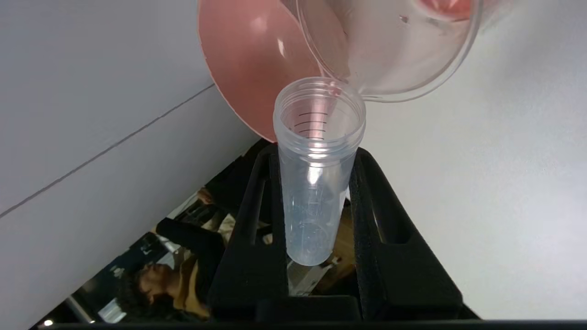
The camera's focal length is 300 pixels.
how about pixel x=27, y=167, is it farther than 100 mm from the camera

yep

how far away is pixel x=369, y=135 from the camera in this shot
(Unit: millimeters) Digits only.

321

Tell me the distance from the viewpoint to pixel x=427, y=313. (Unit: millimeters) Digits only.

64

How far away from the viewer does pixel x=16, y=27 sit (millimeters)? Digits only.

212

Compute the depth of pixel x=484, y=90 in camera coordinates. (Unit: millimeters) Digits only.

212

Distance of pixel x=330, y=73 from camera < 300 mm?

yep

